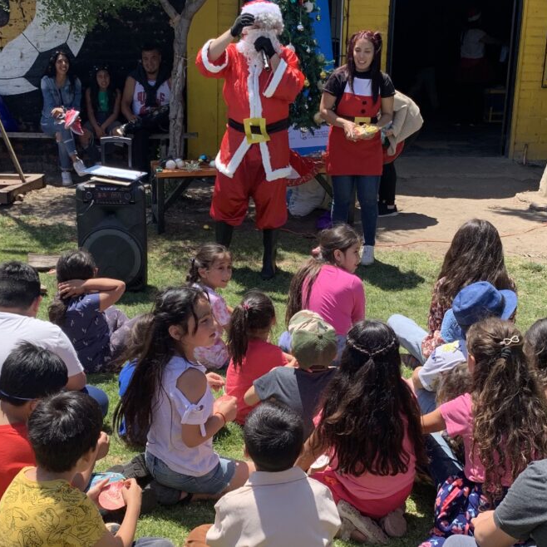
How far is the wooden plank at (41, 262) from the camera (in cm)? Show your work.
Edges: (27, 262), (57, 263)
True size ≈ 23.8 cm
Size in pixels = sqrt((57 - 27)^2 + (263 - 262)^2) = 30 px
Focal length ≈ 830 px
Depth = focal length * true size / size in pixels = 830 * 23.8 / 30 = 658.5 cm
